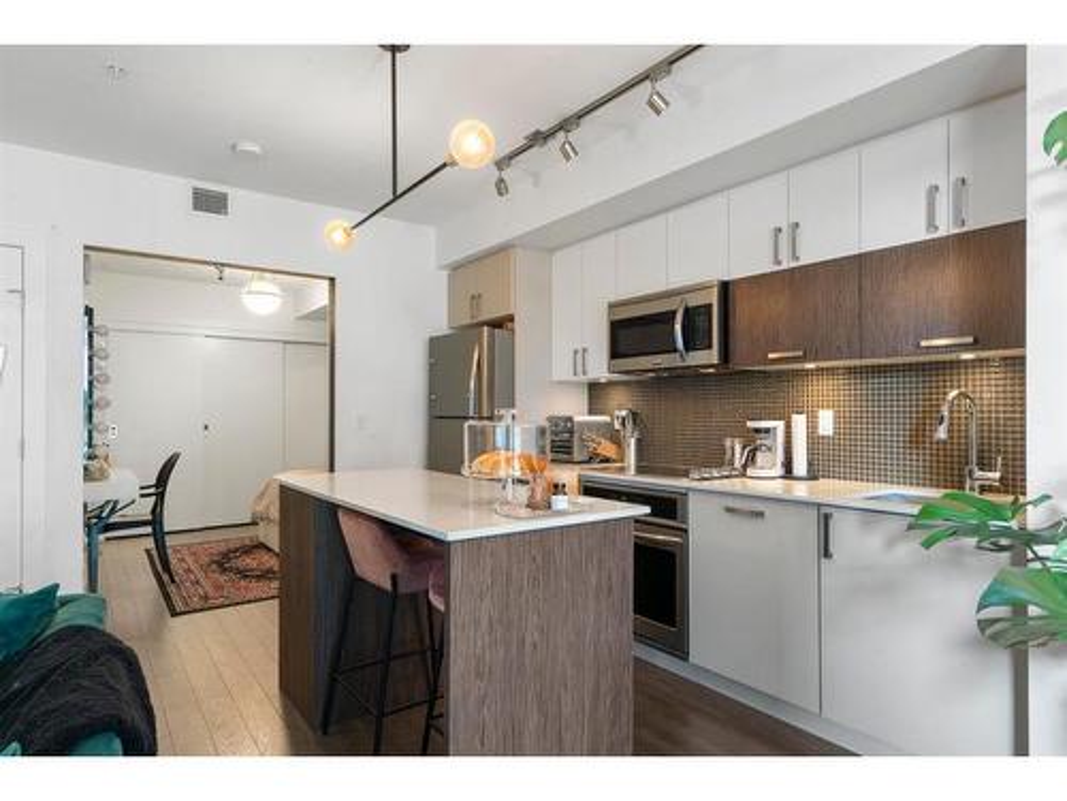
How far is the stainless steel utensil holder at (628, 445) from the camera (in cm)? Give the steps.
Edge pixels: (625, 408), (632, 475)
Physical span: about 37.5 cm
Apparent span = sqrt((632 - 625)^2 + (475 - 408)^2) = 67 px
Focal length: about 630 px
Depth = focal length * physical span / apparent span = 630 * 37.5 / 67 = 352.6 cm
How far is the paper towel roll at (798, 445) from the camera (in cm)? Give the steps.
Edge pixels: (798, 413), (799, 478)
Physical span: about 29.8 cm
Apparent span = sqrt((799 - 798)^2 + (478 - 413)^2) = 65 px
Depth = focal length * physical span / apparent span = 630 * 29.8 / 65 = 288.8 cm
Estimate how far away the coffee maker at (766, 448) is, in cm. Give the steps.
Edge pixels: (765, 419), (765, 478)
Physical span: about 27.2 cm
Apparent span = 478 - 419 = 59 px
Depth = focal length * physical span / apparent span = 630 * 27.2 / 59 = 290.4 cm
